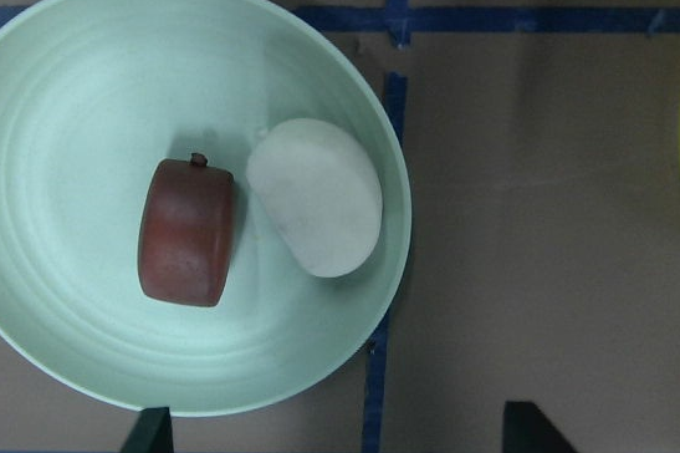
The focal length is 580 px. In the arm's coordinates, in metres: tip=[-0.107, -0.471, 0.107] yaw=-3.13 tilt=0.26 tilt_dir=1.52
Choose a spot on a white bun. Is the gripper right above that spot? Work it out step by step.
White bun: pixel (318, 198)
Where the gripper would land: (319, 246)
Error right in the image: about -0.002 m
Error up in the image: about 0.039 m
Image right, in the arm's axes = (cos(yaw), sin(yaw)) = (cos(-3.13), sin(-3.13)) = (-1.000, -0.012)
Image up, in the arm's axes = (-sin(yaw), cos(yaw)) = (0.012, -1.000)
Move = error right * image right + error up * image up = -0.002 * (-1.000, -0.012) + 0.039 * (0.012, -1.000) = (0.002, -0.039) m
New position = tip + move = (-0.107, -0.471) + (0.002, -0.039) = (-0.105, -0.510) m
Distance to move = sqrt(0.002^2 + (-0.039)^2) = 0.039 m
Lined up (within 0.02 m)? 0.039 >= 0.02, so no
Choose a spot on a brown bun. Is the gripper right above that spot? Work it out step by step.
Brown bun: pixel (187, 232)
Where the gripper would land: (319, 246)
Error right in the image: about -0.054 m
Error up in the image: about 0.026 m
Image right, in the arm's axes = (cos(yaw), sin(yaw)) = (cos(-3.13), sin(-3.13)) = (-1.000, -0.012)
Image up, in the arm's axes = (-sin(yaw), cos(yaw)) = (0.012, -1.000)
Move = error right * image right + error up * image up = -0.054 * (-1.000, -0.012) + 0.026 * (0.012, -1.000) = (0.054, -0.025) m
New position = tip + move = (-0.107, -0.471) + (0.054, -0.025) = (-0.053, -0.496) m
Distance to move = sqrt(0.054^2 + (-0.025)^2) = 0.060 m
Lined up (within 0.02 m)? 0.060 >= 0.02, so no
